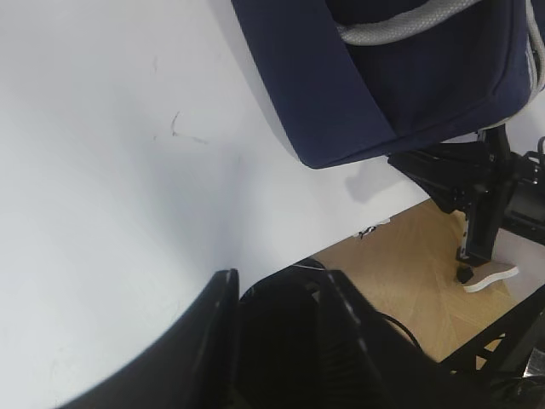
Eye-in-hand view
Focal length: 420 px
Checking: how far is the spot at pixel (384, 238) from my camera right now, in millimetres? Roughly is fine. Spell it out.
one thousand two hundred sixty-three millimetres
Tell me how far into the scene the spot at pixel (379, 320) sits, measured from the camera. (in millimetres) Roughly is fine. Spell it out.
eighty-nine millimetres
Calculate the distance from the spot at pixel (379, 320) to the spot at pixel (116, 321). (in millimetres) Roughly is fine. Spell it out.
two hundred ninety-seven millimetres
